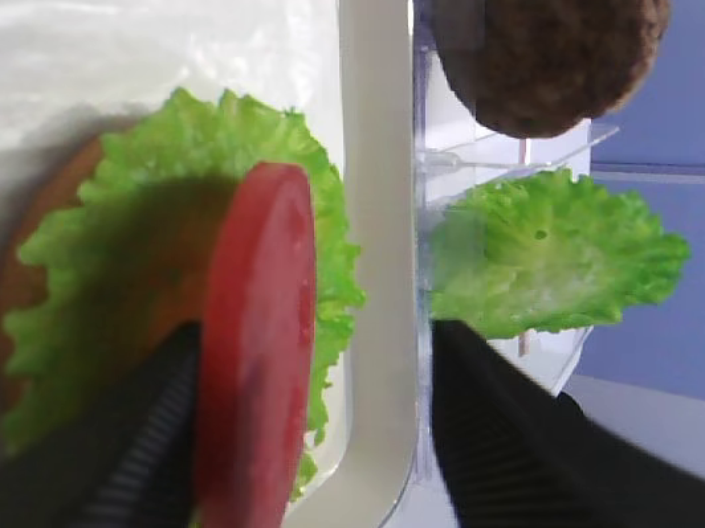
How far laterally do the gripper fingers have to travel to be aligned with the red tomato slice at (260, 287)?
Left by 1.1 cm.
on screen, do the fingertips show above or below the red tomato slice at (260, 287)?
Below.
